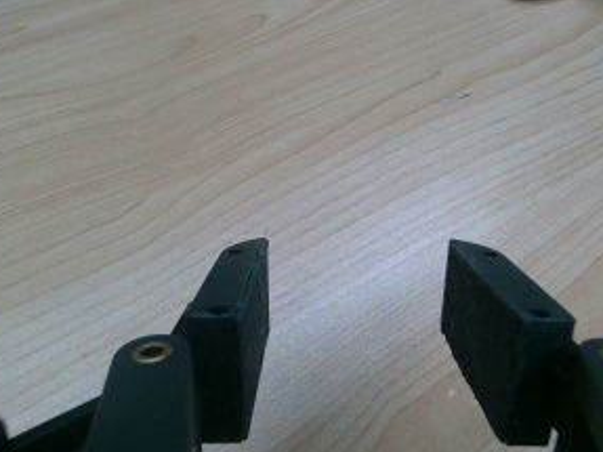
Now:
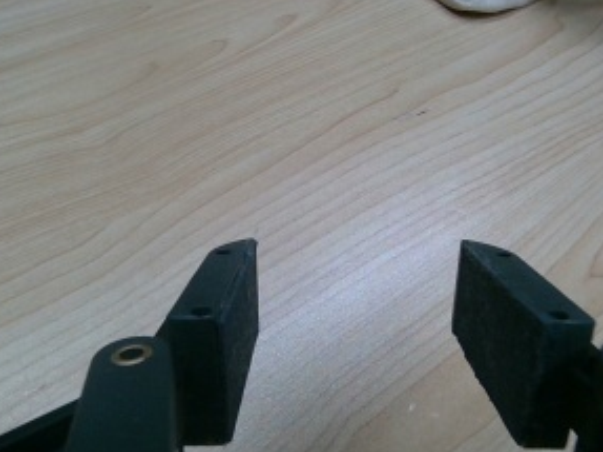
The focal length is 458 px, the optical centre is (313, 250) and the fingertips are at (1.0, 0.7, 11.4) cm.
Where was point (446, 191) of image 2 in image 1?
[489, 177]
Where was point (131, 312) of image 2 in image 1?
[170, 285]
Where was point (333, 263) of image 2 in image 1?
[372, 246]
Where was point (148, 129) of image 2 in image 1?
[186, 103]
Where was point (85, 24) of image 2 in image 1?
out of view
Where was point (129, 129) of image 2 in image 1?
[167, 102]
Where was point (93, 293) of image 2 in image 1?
[133, 265]
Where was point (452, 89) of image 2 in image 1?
[498, 72]
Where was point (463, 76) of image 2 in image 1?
[509, 59]
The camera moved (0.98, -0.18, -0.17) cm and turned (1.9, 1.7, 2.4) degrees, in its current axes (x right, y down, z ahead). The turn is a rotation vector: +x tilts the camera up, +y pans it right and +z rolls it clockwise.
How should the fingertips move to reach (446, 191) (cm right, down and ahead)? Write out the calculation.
Same point in image 1: (489, 177)
Lens distortion: small
Without the rotation = (489, 177) rotated by (-1.9, -1.7, -2.4) degrees = (470, 186)
Shift in x = 470 - 446 = 24 px
Pixels from centre = 470 - 313 = 157 px
Depth = (focal length * move right - pixels from centre * move ahead) / shift = (458 * 0.98 - 157 * (-0.17)) / 24 = (448.84 - (-26.69)) / 24 = 475.53 / 24 = 19.8 cm
Right of the camera = (x - centre x) * depth / focal length = (446 - 313) * 19.8 / 458 = 5.7 cm
Down from the camera = (y - centre y) * depth / focal length = (191 - 250) * 19.8 / 458 = -2.6 cm
Offset = (right, down, depth) - fingertips = (5.7, -2.6, 19.8) - (1.0, 0.7, 11.4) = (4.7, -3.3, 8.4) cm
Between the fingers? no
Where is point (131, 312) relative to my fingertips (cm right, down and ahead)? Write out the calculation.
Same point in image 1: (170, 285)
Lens distortion: small
Without the rotation = (170, 285) rotated by (-1.9, -1.7, -2.4) degrees = (156, 307)
Shift in x = 156 - 131 = 25 px
Pixels from centre = 156 - 313 = -157 px
Depth = (focal length * move right - pixels from centre * move ahead) / shift = (458 * 0.98 - (-157) * (-0.17)) / 25 = (448.84 - 26.69) / 25 = 422.15 / 25 = 16.9 cm
Right of the camera = (x - centre x) * depth / focal length = (131 - 313) * 16.9 / 458 = -6.7 cm
Down from the camera = (y - centre y) * depth / focal length = (312 - 250) * 16.9 / 458 = 2.3 cm
Offset = (right, down, depth) - fingertips = (-6.7, 2.3, 16.9) - (1.0, 0.7, 11.4) = (-7.7, 1.6, 5.5) cm
Between the fingers? no
